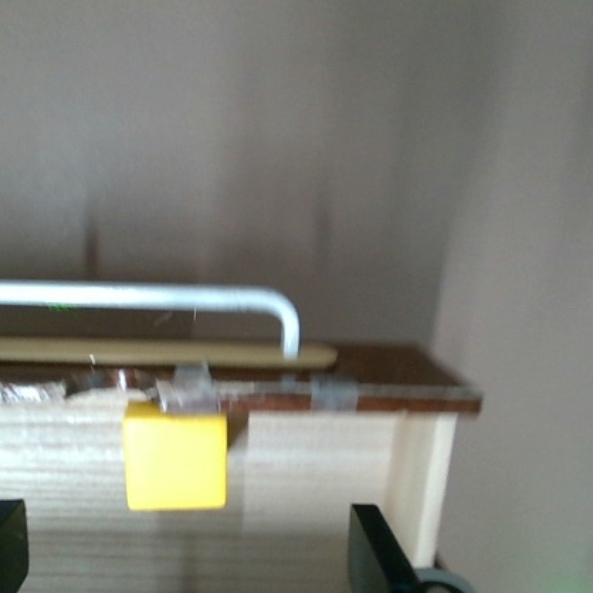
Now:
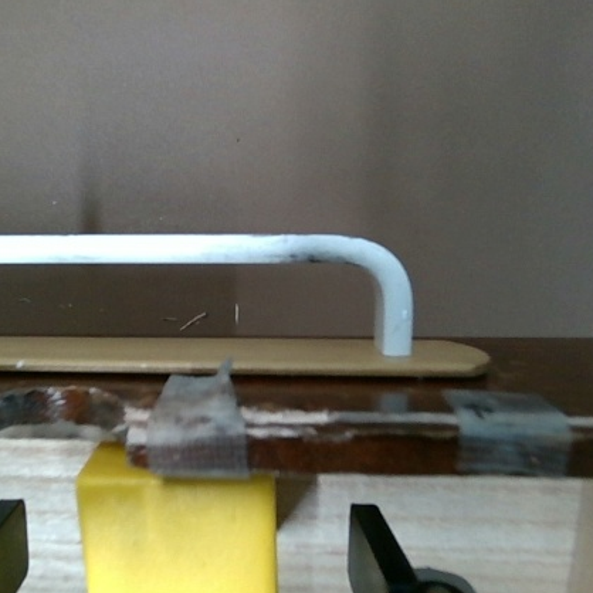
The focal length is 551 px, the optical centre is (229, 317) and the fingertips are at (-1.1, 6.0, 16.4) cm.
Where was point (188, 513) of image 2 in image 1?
[182, 435]
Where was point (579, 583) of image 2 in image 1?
[391, 479]
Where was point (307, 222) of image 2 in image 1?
[238, 263]
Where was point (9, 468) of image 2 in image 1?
[60, 417]
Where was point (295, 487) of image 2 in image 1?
[237, 427]
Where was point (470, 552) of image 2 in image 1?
[334, 464]
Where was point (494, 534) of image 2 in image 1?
[347, 453]
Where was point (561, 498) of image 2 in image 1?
[383, 432]
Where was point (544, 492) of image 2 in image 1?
[374, 429]
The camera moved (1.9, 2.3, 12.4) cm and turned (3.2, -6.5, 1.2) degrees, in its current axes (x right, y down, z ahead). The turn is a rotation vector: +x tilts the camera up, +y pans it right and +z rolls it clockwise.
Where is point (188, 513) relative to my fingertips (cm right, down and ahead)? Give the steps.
Same point in image 1: (182, 435)
Lens distortion: small
With the camera's turn undone = (182, 435) rotated by (-3.2, 6.5, -1.2) degrees = (247, 468)
Disparity in x = 247 − 188 = 59 px
Pixels from centre = 247 − 229 = 18 px
Depth = (focal length × move right − pixels from centre × move ahead) ÷ disparity = (551 × 1.9 − 18 × 12.4) ÷ 59 = (1046.9 − 223.2) ÷ 59 = 823.7 ÷ 59 = 14.0 cm
Right of the camera = (x − centre x) × depth ÷ focal length = (188 − 229) × 14.0 ÷ 551 = -1.0 cm
Down from the camera = (y − centre y) × depth ÷ focal length = (513 − 317) × 14.0 ÷ 551 = 5.0 cm
Offset = (right, down, depth) − fingertips = (-1.0, 5.0, 14.0) − (-1.1, 6.0, 16.4) = (0.1, -1.0, -2.4) cm
Between the fingers? maybe
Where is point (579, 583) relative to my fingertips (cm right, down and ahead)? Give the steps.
Same point in image 1: (391, 479)
Lens distortion: small
With the camera's turn undone = (391, 479) rotated by (-3.2, 6.5, -1.2) degrees = (469, 516)
Disparity in x = 469 − 579 = -110 px
Pixels from centre = 469 − 229 = 240 px
Depth = (focal length × move right − pixels from centre × move ahead) ÷ disparity = (551 × 1.9 − 240 × 12.4) ÷ (-110) = (1046.9 − 2976) ÷ (-110) = -1929.1 ÷ (-110) = 17.5 cm
Right of the camera ≈ 11.3 cm
Down from the camera ≈ 8.6 cm
Offset = (right, down, depth) − fingertips = (11.3, 8.6, 17.5) − (-1.1, 6.0, 16.4) = (12.4, 2.6, 1.1) cm
Between the fingers? no
